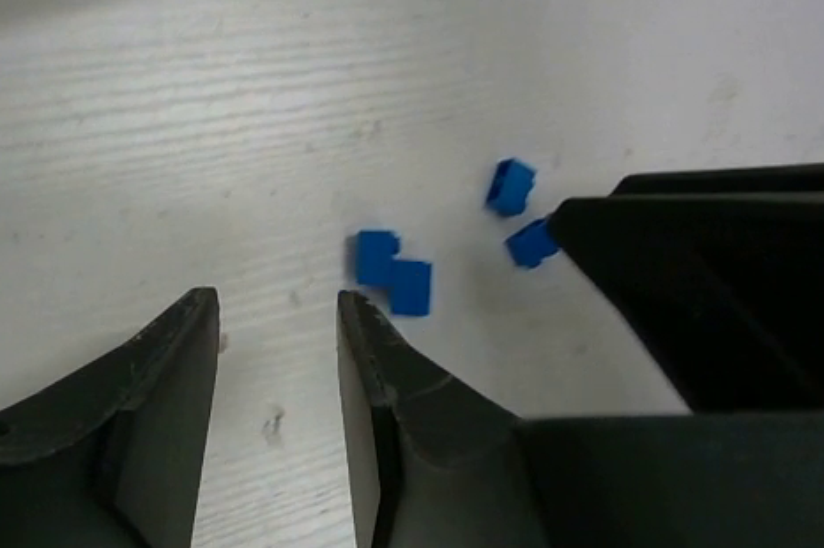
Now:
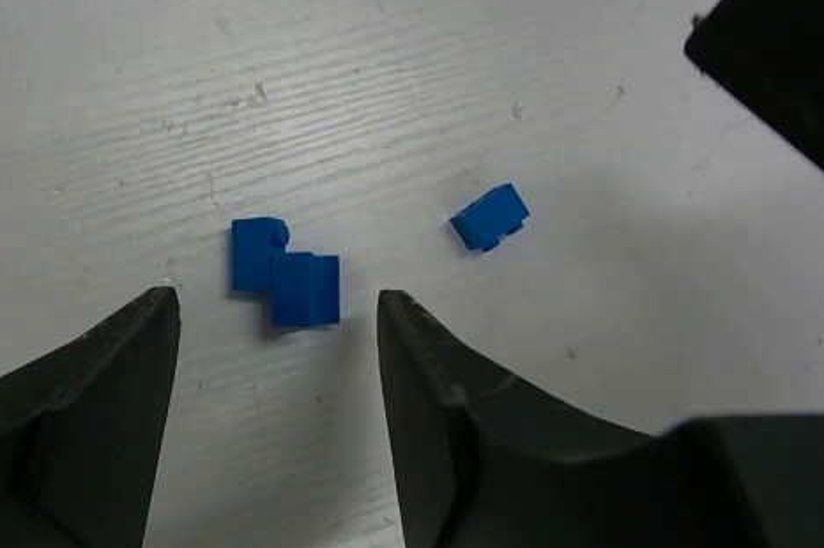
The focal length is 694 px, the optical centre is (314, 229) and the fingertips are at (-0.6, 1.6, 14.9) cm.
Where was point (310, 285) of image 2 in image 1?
[412, 285]
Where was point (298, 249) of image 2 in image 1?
[404, 256]
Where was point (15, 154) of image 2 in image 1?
[194, 163]
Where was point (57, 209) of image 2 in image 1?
[224, 211]
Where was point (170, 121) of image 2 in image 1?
[310, 145]
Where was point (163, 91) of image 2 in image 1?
[306, 120]
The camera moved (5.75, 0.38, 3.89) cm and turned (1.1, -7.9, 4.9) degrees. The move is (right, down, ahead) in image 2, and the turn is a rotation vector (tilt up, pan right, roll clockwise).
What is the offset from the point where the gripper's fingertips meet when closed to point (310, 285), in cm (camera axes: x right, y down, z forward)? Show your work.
Match in image 1: (412, 285)
Lens distortion: small
Corrected for the turn = (412, 285) rotated by (-1.1, 7.9, -4.9) degrees = (518, 287)
Parallax in x = 518 - 310 = 208 px
Pixels from centre = 518 - 314 = 204 px
Depth = (focal length × move right - pixels from centre × move ahead) / parallax = (694 × 5.75 - 204 × 3.89) / 208 = (3990.5 - 793.56) / 208 = 3196.94 / 208 = 15.4 cm
Right of the camera = (x - centre x) × depth / focal length = (310 - 314) × 15.4 / 694 = -0.1 cm
Down from the camera = (y - centre y) × depth / focal length = (285 - 229) × 15.4 / 694 = 1.2 cm
From the fingertips = (right, down, depth) - fingertips = (-0.1, 1.2, 15.4) - (-0.6, 1.6, 14.9) = (0.5, -0.4, 0.5) cm
Is that point where the fingertips would close? maybe
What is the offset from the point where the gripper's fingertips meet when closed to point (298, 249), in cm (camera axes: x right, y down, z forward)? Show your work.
Match in image 1: (404, 256)
Lens distortion: small
Corrected for the turn = (404, 256) rotated by (-1.1, 7.9, -4.9) degrees = (506, 258)
Parallax in x = 506 - 298 = 208 px
Pixels from centre = 506 - 314 = 192 px
Depth = (focal length × move right - pixels from centre × move ahead) / parallax = (694 × 5.75 - 192 × 3.89) / 208 = (3990.5 - 746.88) / 208 = 3243.62 / 208 = 15.6 cm
Right of the camera = (x - centre x) × depth / focal length = (298 - 314) × 15.6 / 694 = -0.4 cm
Down from the camera = (y - centre y) × depth / focal length = (249 - 229) × 15.6 / 694 = 0.4 cm
From the fingertips = (right, down, depth) - fingertips = (-0.4, 0.4, 15.6) - (-0.6, 1.6, 14.9) = (0.2, -1.2, 0.7) cm
Is that point where the fingertips would close? maybe
